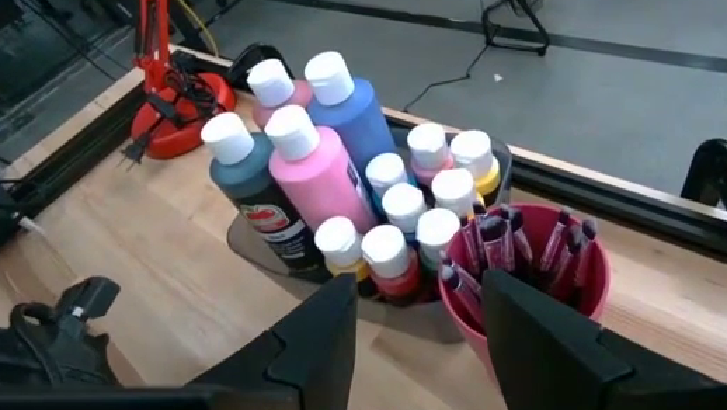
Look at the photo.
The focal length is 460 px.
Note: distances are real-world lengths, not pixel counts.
Euclidean point (395, 287)–point (9, 100) ... 4.0 m
point (25, 70) or point (298, 0) farther away ... point (25, 70)
point (9, 100) camera depth ... 3.3 m
nearer of point (90, 87) and point (476, 377) ... point (476, 377)
point (246, 30) camera distance ... 2.8 m
point (395, 287) distance from viewpoint ... 0.3 m
true distance point (90, 87) to point (25, 70) ... 0.9 m
